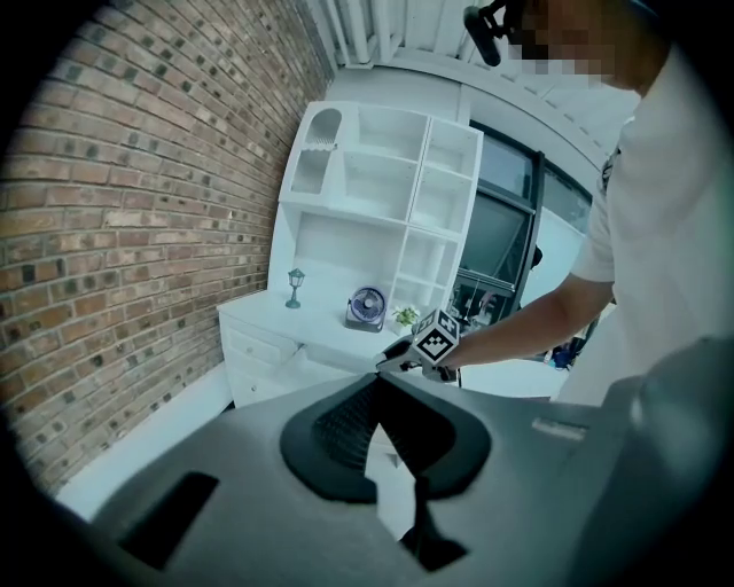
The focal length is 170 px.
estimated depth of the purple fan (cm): 72.2
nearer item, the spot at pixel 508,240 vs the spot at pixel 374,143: spot at pixel 374,143
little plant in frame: yes
